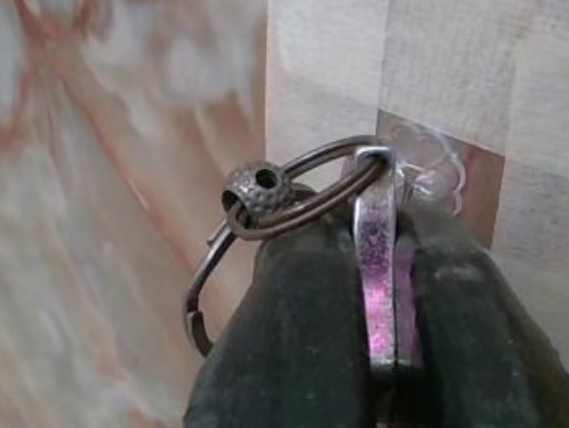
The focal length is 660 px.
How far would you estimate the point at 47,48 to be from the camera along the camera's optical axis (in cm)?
24.4

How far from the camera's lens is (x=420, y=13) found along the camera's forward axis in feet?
0.41

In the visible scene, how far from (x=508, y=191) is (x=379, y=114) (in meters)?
0.03

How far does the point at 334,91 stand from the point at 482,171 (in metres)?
0.04

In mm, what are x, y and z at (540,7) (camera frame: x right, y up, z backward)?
(44, 35, -108)

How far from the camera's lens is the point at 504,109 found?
11.9 centimetres

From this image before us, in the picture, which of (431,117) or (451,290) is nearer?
(451,290)

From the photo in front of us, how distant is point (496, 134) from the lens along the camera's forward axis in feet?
0.40

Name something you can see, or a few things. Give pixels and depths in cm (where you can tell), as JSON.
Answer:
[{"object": "keys", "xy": [376, 274], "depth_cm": 8.8}, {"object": "small clear hook", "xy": [428, 158]}, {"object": "ring", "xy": [273, 204]}]

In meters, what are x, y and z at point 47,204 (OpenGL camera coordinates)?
(-0.107, 0.005, -0.300)

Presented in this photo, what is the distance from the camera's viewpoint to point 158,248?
0.789 ft

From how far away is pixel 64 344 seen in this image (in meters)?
0.36

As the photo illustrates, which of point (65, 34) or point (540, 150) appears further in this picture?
point (65, 34)

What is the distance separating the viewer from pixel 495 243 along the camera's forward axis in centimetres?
13.2

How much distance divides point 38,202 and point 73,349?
0.09 meters

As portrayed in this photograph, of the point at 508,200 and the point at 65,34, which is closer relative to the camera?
the point at 508,200

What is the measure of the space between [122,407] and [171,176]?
0.543 feet

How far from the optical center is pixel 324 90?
151 mm
